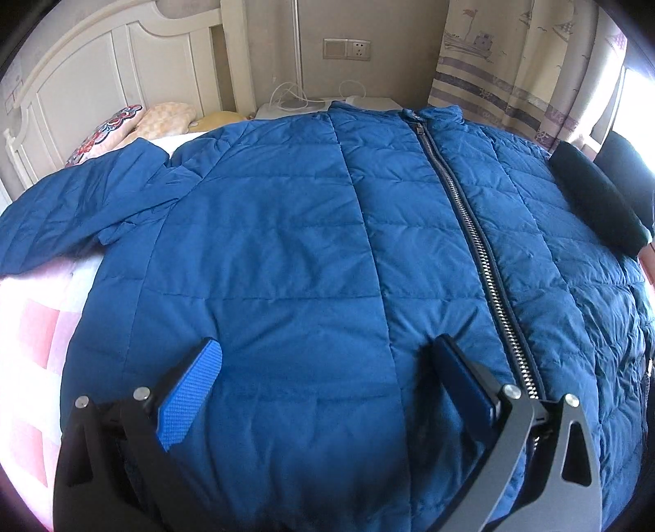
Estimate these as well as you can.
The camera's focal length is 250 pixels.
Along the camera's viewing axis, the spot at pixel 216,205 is 0.17 m out.
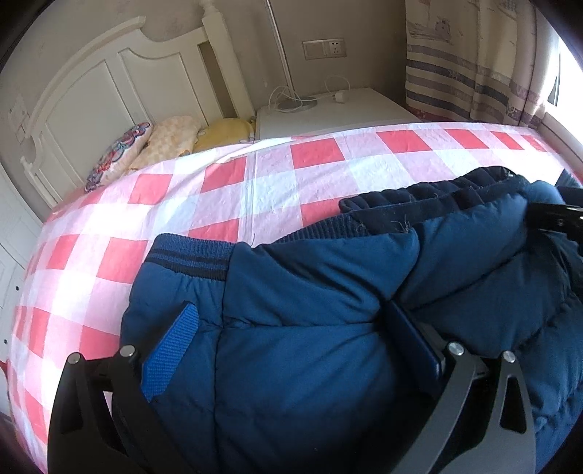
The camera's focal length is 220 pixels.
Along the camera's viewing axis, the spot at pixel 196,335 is 0.11 m out.
